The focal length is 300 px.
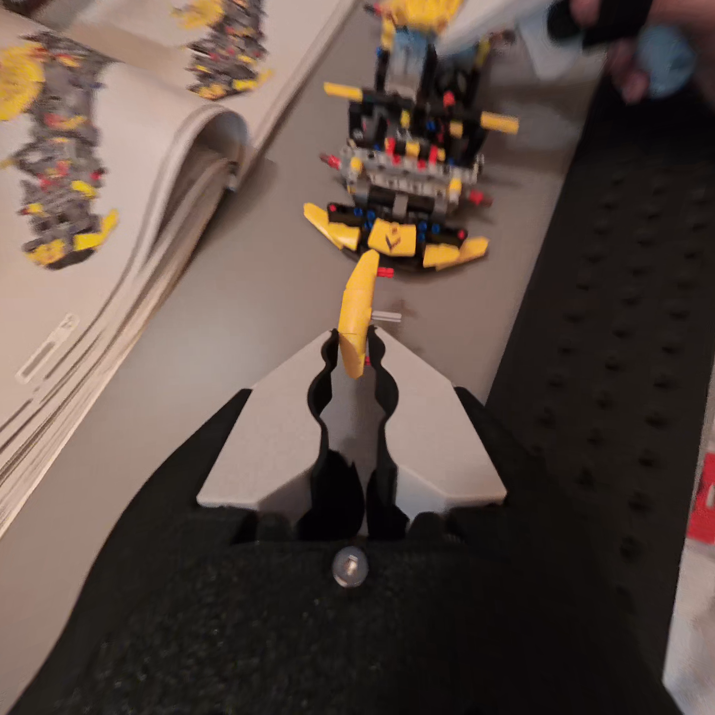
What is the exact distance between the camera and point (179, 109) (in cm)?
17.0

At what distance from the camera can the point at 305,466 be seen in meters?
0.07

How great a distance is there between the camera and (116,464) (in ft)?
0.54

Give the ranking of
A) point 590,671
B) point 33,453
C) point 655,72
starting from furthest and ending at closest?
point 655,72, point 33,453, point 590,671

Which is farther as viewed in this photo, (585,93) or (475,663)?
(585,93)

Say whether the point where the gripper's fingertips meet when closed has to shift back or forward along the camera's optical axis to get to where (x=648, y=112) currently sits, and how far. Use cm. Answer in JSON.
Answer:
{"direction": "forward", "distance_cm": 6.3}

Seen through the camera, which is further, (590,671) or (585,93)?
(585,93)

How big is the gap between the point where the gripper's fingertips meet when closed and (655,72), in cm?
24.6

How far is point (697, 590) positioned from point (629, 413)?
9.5 cm

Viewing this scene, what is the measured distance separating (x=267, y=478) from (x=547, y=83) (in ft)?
1.18

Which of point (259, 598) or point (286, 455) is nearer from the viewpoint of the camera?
point (259, 598)

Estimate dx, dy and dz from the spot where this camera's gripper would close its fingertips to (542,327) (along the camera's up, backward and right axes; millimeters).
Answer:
(3, -22, 108)

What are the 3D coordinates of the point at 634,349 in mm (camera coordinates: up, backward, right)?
(4, -165, 152)

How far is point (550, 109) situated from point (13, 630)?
0.47 m

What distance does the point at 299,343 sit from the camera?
18.5 cm

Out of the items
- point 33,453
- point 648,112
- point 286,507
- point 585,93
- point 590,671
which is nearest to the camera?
point 590,671

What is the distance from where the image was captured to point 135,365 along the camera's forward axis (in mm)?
178

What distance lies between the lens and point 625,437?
0.15 m

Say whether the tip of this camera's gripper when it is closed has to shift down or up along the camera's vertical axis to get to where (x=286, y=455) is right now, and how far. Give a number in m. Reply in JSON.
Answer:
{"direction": "down", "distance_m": 0.038}

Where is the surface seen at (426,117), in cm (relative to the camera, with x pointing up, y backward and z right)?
(14.8, -18.5, 4.3)

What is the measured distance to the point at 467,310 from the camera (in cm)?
19.5

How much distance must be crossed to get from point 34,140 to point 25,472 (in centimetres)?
18.8

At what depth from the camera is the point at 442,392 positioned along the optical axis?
0.09 meters

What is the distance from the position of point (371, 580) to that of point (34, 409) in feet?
0.71

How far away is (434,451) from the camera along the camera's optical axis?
0.07 metres

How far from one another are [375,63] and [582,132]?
0.568 ft

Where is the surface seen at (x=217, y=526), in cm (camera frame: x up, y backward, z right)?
(-3.3, -5.9, -2.7)
